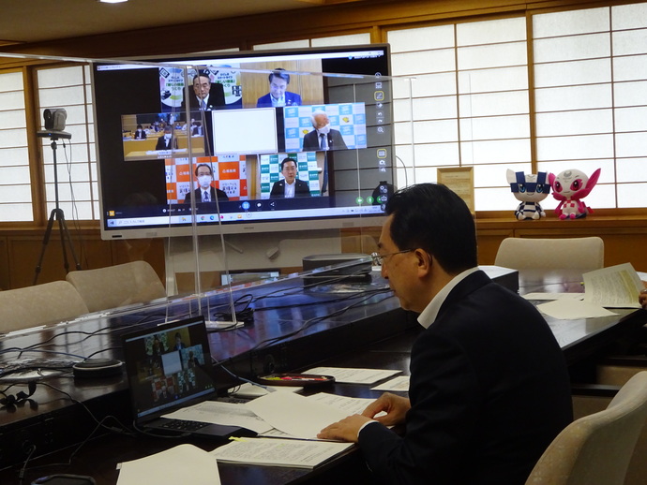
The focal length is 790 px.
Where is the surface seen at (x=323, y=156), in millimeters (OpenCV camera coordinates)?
(-2, -345, 3189)

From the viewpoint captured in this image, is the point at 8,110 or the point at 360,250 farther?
the point at 360,250

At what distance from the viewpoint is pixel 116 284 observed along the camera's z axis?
2381 mm

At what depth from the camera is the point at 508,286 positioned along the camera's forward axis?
10.8ft

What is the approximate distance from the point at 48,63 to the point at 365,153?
1.61 metres

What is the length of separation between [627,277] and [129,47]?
15.4 ft

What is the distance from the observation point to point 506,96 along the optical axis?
223 inches

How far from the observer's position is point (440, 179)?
4207 millimetres

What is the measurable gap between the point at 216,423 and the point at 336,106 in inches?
71.7

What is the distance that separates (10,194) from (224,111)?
3.05ft

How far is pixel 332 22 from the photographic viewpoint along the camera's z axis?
232 inches

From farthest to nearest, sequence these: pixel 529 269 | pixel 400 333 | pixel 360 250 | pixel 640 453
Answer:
1. pixel 529 269
2. pixel 360 250
3. pixel 400 333
4. pixel 640 453

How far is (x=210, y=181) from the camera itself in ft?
8.56

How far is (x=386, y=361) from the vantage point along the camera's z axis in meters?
2.38

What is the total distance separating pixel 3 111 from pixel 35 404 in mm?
826

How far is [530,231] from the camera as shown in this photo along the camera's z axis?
5316 millimetres

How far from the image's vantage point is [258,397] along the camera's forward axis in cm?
197

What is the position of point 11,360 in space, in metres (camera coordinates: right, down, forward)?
(-0.81, 0.31, 2.05)

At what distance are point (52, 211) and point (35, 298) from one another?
0.81 feet

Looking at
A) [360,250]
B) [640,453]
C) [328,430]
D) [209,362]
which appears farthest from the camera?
[360,250]

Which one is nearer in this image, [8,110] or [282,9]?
[8,110]

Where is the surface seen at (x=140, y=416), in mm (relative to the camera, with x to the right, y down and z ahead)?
(-404, 383, 1746)

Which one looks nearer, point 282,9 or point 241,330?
point 241,330
